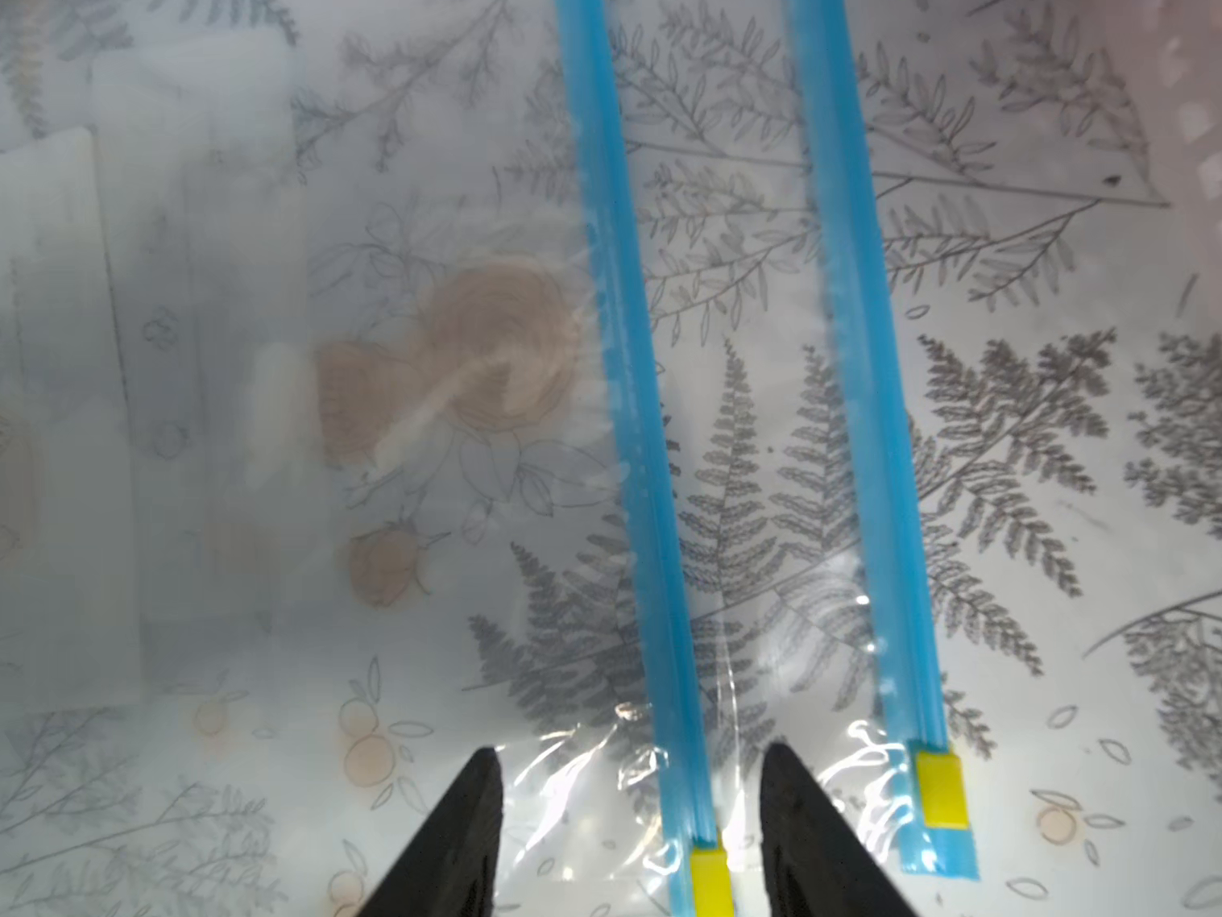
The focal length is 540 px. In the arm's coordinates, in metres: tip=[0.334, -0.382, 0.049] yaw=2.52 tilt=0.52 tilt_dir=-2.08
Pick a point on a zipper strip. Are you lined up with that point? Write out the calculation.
Zipper strip: pixel (689, 822)
Where the gripper would land: (632, 701)
Offset right in the image ≈ 0.012 m
Offset up in the image ≈ -0.025 m
Image right, in the arm's axes = (cos(yaw), sin(yaw)) = (cos(2.52), sin(2.52)) = (-0.813, 0.582)
Image up, in the arm's axes = (-sin(yaw), cos(yaw)) = (-0.582, -0.813)
Move = offset right * image right + offset up * image up = 0.012 * (-0.813, 0.582) + (-0.025) * (-0.582, -0.813) = (0.005, 0.027) m
Goal = tip + move = (0.334, -0.382) + (0.005, 0.027) = (0.339, -0.355) m
Distance to move = sqrt(0.005^2 + 0.027^2) = 0.027 m
Lined up (within 0.02 m)? 0.027 >= 0.02, so no
